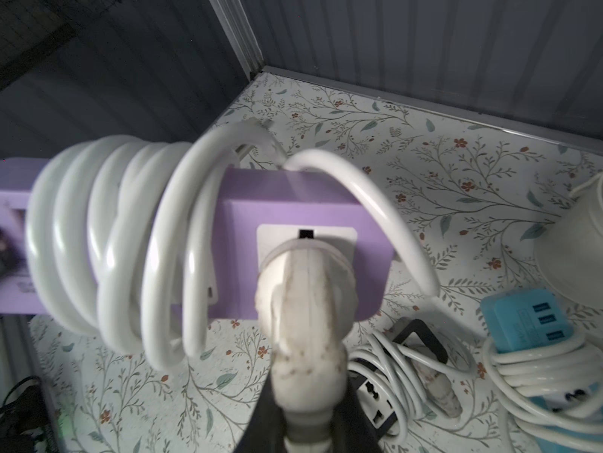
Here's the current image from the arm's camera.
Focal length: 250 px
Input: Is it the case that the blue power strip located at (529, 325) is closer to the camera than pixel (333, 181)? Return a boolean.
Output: False
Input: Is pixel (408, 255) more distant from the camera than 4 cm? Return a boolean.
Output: True
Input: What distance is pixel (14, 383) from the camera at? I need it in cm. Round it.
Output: 45 cm.
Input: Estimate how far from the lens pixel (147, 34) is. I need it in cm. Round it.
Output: 51 cm.
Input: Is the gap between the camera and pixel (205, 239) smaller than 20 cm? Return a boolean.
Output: True
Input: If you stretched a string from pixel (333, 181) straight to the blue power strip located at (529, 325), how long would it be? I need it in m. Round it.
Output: 0.24 m.
